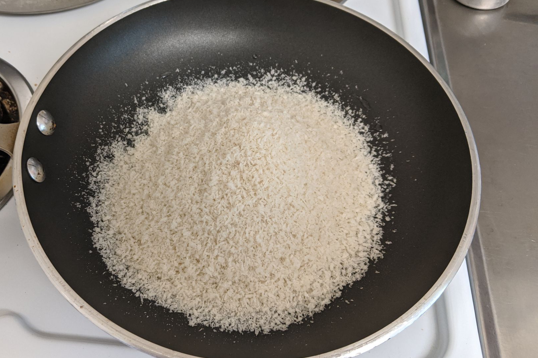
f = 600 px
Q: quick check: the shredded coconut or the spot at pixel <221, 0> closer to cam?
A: shredded coconut
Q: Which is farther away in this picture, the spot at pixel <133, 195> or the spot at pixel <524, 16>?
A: spot at pixel <524, 16>
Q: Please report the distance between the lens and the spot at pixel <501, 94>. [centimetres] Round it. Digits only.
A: 46
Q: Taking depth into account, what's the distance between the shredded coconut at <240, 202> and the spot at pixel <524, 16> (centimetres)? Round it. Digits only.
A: 31
